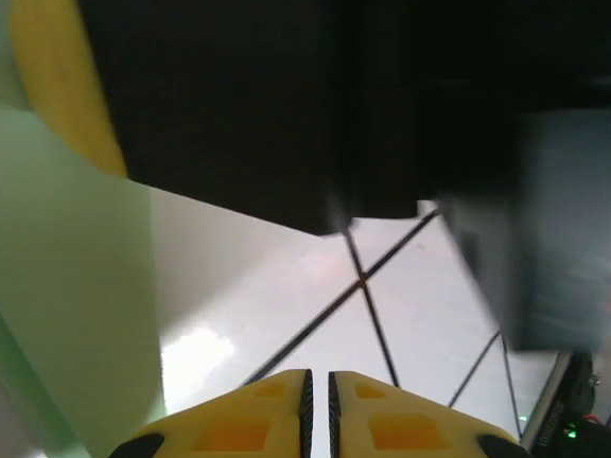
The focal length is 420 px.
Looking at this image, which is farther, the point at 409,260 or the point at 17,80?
the point at 409,260

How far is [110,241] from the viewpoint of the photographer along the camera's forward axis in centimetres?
9.9

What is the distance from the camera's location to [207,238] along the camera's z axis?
11.6 centimetres

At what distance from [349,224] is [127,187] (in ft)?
0.204

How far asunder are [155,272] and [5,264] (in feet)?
0.103

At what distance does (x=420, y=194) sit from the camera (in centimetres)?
6.1

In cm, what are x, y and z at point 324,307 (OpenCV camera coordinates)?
(0.7, 2.8, 14.9)

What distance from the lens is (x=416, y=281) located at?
0.189 metres

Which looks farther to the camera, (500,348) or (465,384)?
(500,348)

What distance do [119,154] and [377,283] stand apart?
124mm

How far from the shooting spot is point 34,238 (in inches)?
3.48

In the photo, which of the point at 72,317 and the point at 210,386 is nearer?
the point at 72,317

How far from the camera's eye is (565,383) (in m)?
0.344

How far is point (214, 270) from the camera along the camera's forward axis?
0.118m

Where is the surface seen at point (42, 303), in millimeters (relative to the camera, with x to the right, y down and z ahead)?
(-56, 16, 90)

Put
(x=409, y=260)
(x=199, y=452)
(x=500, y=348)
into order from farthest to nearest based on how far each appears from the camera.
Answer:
(x=500, y=348) → (x=409, y=260) → (x=199, y=452)

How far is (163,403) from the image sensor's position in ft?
0.359

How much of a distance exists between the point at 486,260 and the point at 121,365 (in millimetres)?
91

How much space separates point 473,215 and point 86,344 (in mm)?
89

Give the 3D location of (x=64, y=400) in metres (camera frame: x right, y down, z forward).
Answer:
(-0.054, 0.038, 0.093)

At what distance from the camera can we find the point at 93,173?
0.315ft

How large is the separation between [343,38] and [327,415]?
0.137m

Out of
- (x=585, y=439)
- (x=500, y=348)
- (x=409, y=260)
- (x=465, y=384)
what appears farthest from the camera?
(x=585, y=439)
